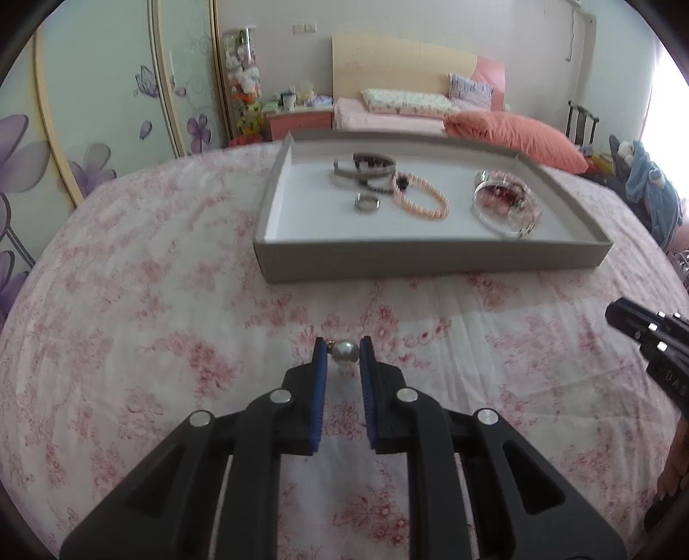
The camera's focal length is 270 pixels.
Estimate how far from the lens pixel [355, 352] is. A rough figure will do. I'd estimate 0.12 meters.
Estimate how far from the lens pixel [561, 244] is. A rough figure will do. I'd estimate 0.15 meters.
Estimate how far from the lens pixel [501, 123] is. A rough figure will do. I'd estimate 0.89 meters.
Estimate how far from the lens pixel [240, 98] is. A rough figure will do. I'd estimate 1.50 meters.
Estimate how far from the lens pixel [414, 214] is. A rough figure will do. I'd estimate 0.22 meters.
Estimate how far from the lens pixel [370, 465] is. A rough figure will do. I'd estimate 0.10 meters.
